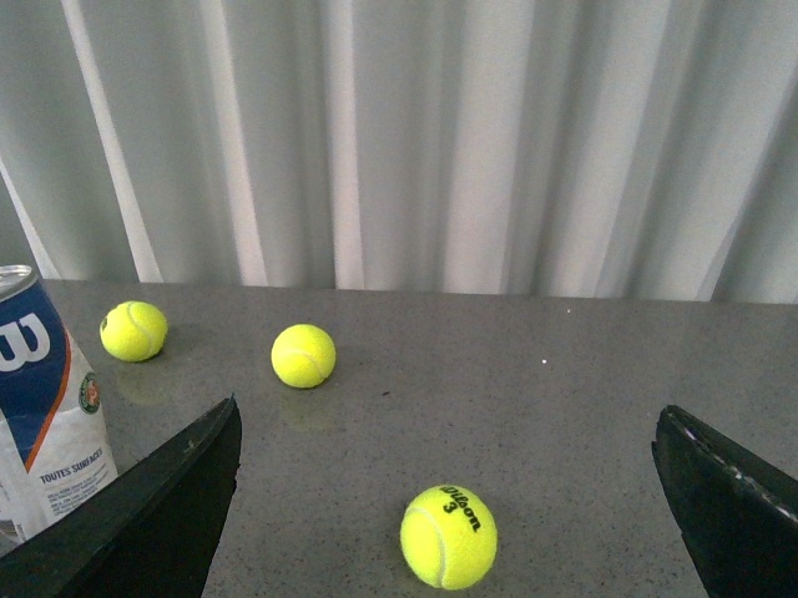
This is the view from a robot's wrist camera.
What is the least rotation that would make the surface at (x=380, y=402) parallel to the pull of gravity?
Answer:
90 deg
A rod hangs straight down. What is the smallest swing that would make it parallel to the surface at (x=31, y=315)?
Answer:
14 deg
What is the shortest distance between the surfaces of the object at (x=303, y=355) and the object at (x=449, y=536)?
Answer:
199 millimetres
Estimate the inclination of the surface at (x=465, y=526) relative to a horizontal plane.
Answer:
22 deg
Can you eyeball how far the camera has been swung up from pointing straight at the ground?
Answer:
61 deg
